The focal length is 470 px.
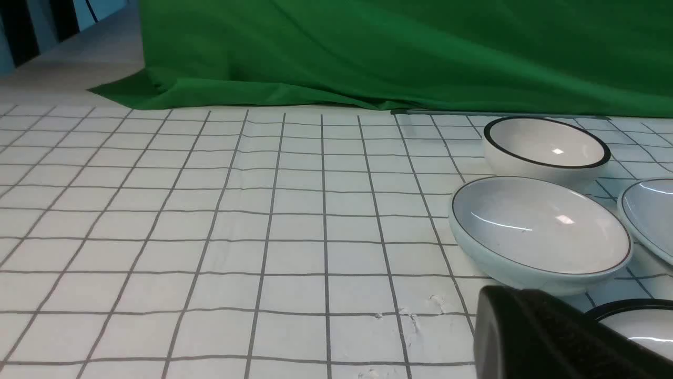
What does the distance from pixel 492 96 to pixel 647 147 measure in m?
0.188

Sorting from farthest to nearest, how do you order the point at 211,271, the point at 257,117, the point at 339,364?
the point at 257,117, the point at 211,271, the point at 339,364

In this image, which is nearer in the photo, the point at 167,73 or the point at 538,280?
the point at 538,280

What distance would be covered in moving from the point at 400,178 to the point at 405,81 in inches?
7.79

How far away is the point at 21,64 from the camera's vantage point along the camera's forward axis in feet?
2.494

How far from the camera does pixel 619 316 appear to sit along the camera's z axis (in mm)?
299

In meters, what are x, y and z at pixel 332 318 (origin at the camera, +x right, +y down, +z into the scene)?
(-0.004, 0.081, 0.315)

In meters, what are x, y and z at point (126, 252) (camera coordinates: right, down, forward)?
(-0.160, 0.043, 0.362)

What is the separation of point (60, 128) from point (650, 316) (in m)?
0.578

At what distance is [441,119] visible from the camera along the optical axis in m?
0.600

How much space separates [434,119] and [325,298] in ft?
1.124

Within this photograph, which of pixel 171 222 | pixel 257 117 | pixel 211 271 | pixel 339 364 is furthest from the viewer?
pixel 257 117

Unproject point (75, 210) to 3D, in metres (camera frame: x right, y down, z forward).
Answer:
(-0.222, 0.013, 0.405)

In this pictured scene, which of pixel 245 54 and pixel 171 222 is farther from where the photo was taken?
pixel 245 54

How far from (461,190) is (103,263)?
277mm

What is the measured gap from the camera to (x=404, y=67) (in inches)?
24.03

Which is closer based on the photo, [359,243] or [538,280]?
[538,280]

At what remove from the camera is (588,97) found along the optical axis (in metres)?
0.628

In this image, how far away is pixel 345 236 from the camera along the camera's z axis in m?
0.389

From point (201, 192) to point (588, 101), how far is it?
20.06 inches

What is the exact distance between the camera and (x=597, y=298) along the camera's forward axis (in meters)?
0.341

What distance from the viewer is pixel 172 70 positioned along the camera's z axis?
1.980 feet

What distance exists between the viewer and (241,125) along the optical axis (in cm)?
56.1
